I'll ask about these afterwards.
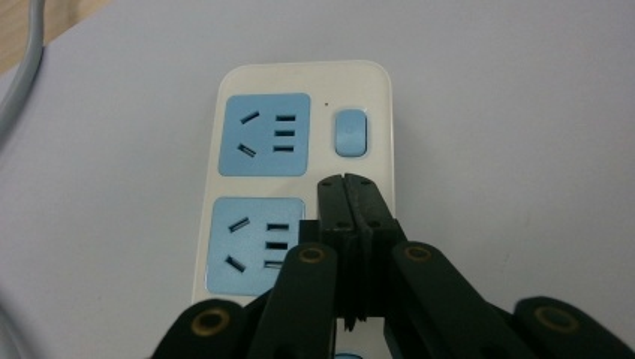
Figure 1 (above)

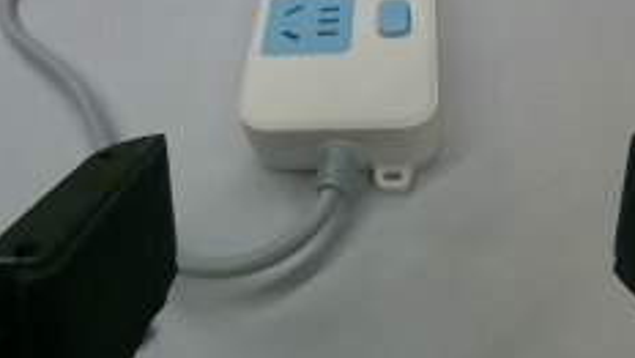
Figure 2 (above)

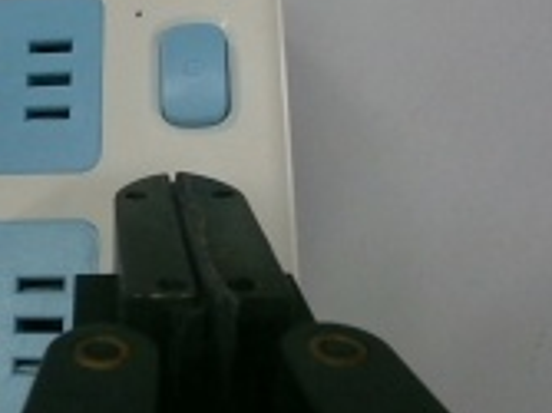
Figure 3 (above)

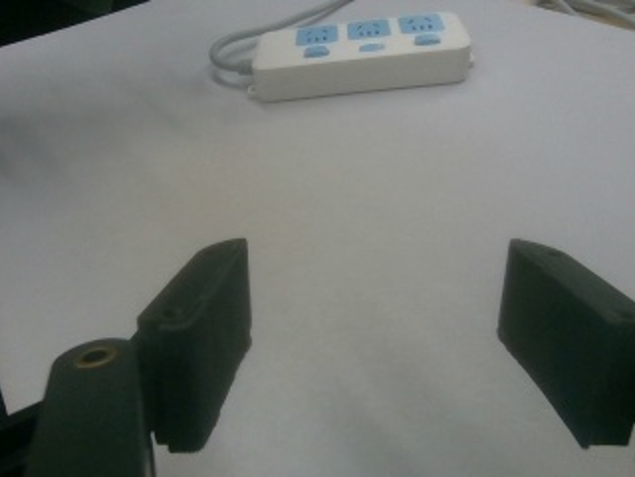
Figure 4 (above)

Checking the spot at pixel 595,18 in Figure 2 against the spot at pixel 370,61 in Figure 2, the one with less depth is the spot at pixel 370,61 in Figure 2.
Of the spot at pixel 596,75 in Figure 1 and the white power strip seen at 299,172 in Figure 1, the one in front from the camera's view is the white power strip seen at 299,172 in Figure 1.
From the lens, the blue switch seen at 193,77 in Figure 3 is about 4.7 inches away.
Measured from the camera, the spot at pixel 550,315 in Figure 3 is 5.9 inches away.
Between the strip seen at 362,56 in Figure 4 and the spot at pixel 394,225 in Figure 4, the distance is 5.7 inches.
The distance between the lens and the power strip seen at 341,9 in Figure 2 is 9.0 inches.
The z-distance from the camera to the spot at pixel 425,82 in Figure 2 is 8.1 inches.
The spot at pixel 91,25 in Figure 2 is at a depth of 11.5 inches.
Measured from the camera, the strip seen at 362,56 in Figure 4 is 12.3 inches away.
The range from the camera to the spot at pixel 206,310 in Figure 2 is 8.2 inches.
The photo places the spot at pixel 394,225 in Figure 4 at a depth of 9.3 inches.
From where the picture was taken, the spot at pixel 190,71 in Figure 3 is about 4.7 inches away.
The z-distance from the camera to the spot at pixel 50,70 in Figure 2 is 10.7 inches.
